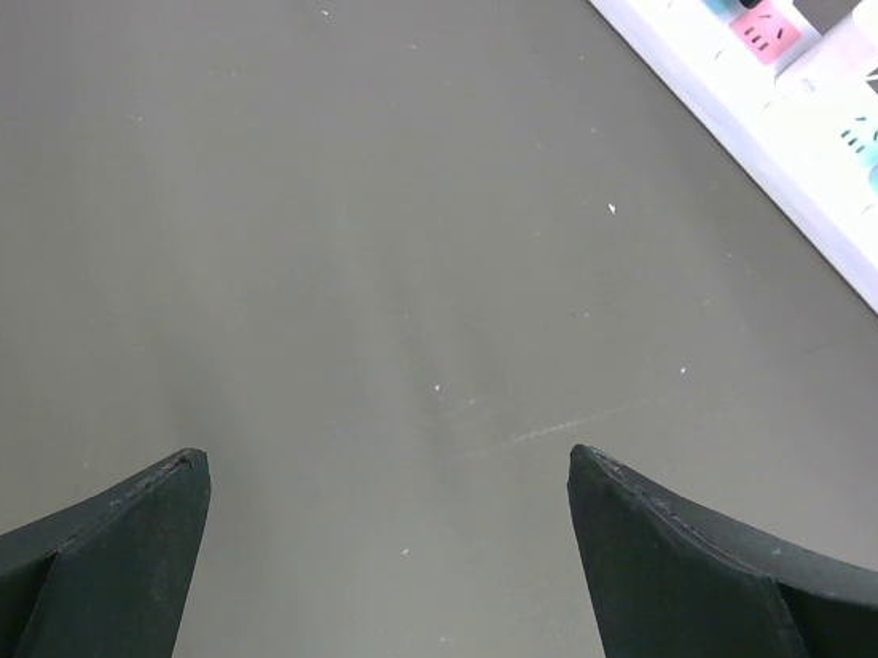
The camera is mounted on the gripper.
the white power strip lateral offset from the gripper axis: 0.249 m to the right
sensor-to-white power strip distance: 0.361 m
